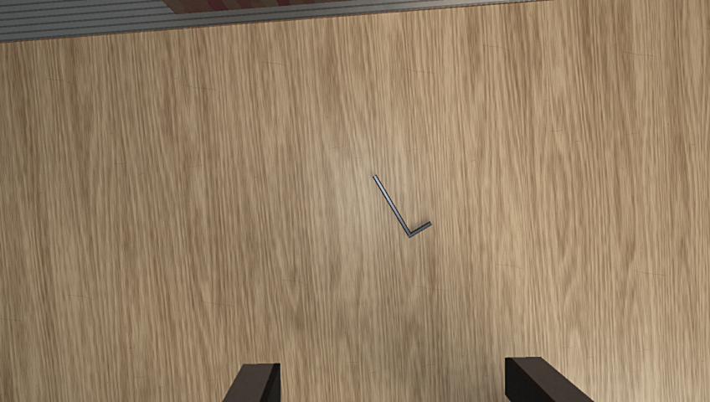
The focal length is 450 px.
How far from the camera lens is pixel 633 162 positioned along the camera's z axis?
39.4cm

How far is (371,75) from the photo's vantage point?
1.291ft

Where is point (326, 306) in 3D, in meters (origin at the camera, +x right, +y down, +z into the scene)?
(-0.025, 0.095, 0.401)

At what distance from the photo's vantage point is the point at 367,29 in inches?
15.45

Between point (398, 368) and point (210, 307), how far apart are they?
0.18m

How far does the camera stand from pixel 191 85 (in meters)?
0.40

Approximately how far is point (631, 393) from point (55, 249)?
1.740 ft

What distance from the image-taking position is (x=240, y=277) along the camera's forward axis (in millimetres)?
401

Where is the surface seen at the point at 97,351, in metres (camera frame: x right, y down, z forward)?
(-0.232, 0.135, 0.404)

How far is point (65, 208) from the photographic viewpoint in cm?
40.0

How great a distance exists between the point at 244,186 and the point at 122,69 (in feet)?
0.49

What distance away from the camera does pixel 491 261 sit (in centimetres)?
39.8

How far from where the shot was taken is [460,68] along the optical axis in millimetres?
393

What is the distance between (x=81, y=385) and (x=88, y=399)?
0.01 metres
